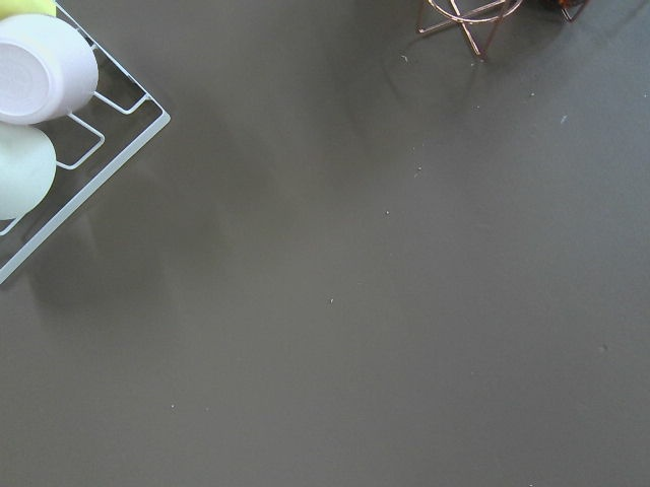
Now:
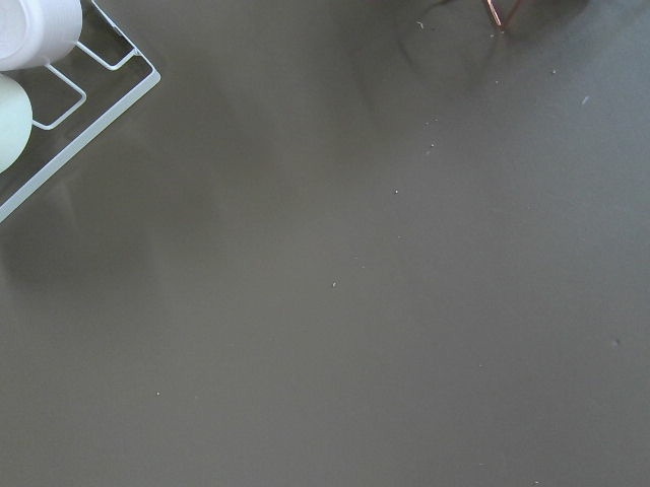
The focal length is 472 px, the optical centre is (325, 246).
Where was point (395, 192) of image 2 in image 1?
[387, 213]
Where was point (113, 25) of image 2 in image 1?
[127, 75]
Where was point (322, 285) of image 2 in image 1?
[321, 302]
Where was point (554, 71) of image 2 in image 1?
[532, 94]
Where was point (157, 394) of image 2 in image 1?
[172, 408]
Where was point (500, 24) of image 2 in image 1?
[479, 53]
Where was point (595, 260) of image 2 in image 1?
[580, 270]
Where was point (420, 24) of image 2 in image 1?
[405, 58]
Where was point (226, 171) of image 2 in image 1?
[231, 200]
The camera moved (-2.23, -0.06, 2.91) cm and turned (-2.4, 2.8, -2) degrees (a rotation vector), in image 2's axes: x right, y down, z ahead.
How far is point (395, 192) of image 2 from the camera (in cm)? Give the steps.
Same point in image 1: (387, 213)
Lens distortion: small
Corrected for the turn = (387, 213) rotated by (2.4, -2.8, 2) degrees = (365, 195)
Disparity in x = 365 − 395 = -30 px
Pixels from centre = 365 − 325 = 40 px
Depth = (focal length × move right − pixels from centre × move ahead) ÷ disparity = (472 × (-2.23) − 40 × 2.91) ÷ (-30) = (-1052.56 − 116.4) ÷ (-30) = -1168.96 ÷ (-30) = 39.0 cm
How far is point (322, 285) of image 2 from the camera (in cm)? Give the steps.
Same point in image 1: (321, 302)
Lens distortion: small
Corrected for the turn = (321, 302) rotated by (2.4, -2.8, 2) degrees = (296, 282)
Disparity in x = 296 − 322 = -26 px
Pixels from centre = 296 − 325 = -29 px
Depth = (focal length × move right − pixels from centre × move ahead) ÷ disparity = (472 × (-2.23) − (-29) × 2.91) ÷ (-26) = (-1052.56 − (-84.39)) ÷ (-26) = -968.17 ÷ (-26) = 37.2 cm
